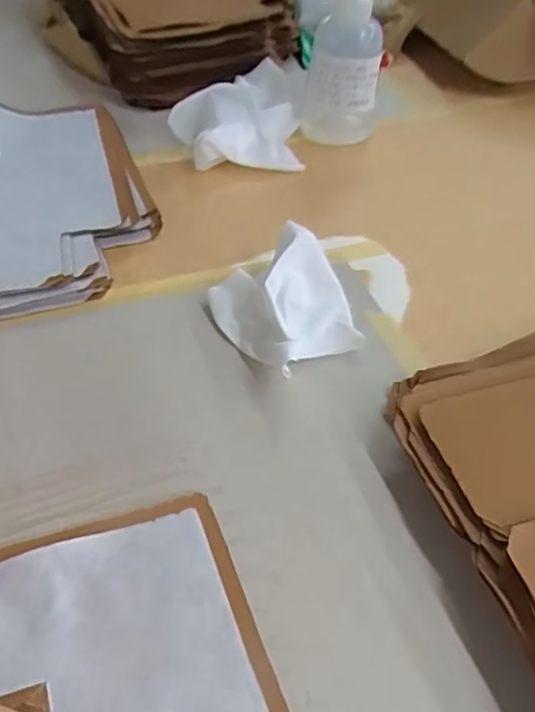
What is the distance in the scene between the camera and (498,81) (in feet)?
2.058

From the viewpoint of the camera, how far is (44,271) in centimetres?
39.6

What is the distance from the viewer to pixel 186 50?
584mm

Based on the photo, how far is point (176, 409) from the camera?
1.153 feet

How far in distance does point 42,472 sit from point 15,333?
113 millimetres

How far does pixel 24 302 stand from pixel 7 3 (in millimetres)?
573

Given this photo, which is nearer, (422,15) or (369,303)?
(369,303)

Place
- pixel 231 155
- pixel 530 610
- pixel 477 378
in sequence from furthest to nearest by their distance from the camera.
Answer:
pixel 231 155, pixel 477 378, pixel 530 610

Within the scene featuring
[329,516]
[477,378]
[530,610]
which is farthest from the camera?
[477,378]

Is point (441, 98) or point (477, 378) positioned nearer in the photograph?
point (477, 378)

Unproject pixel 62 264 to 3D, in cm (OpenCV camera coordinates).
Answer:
(-14.0, -6.2, 40.3)

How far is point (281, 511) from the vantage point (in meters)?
0.307

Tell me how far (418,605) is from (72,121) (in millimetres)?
476

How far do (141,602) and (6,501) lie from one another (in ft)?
0.300

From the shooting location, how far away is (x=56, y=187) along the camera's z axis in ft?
1.508

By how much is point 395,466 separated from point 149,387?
15.4 centimetres

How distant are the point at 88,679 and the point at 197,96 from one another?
44.9 centimetres

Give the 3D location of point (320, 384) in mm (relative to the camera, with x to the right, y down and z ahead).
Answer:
(32, 18, 365)

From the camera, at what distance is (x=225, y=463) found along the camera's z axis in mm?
325

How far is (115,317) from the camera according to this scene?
1.334 ft

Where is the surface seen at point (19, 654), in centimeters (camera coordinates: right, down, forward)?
(-10.9, 13.2, 24.9)

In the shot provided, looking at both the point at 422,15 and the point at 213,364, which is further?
the point at 422,15

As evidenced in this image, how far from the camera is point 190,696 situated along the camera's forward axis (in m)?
0.245
